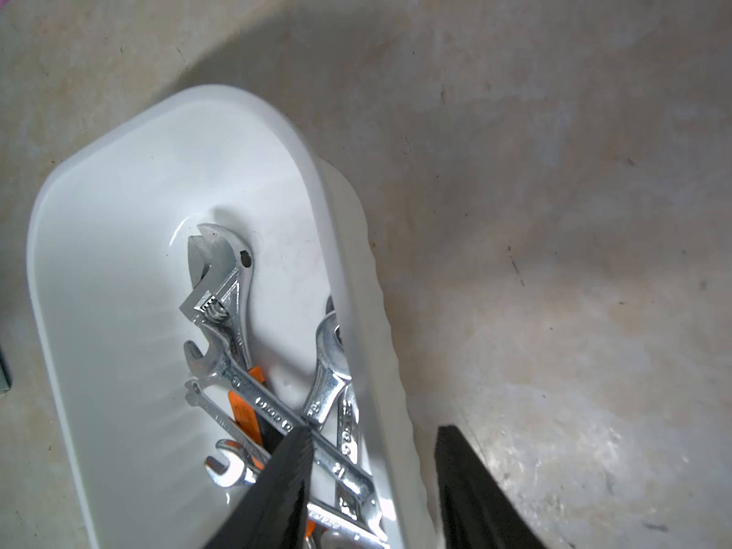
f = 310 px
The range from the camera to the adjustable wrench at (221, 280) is 6.9 in.
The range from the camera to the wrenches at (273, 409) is 6.5 in.
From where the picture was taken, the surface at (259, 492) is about 2.8 in away.
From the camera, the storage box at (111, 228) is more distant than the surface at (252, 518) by 3.8 in.
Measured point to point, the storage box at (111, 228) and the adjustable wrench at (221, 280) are 2.5 in apart.
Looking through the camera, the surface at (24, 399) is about 11.0 in away.
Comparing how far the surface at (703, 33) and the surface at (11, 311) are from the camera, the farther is the surface at (11, 311).
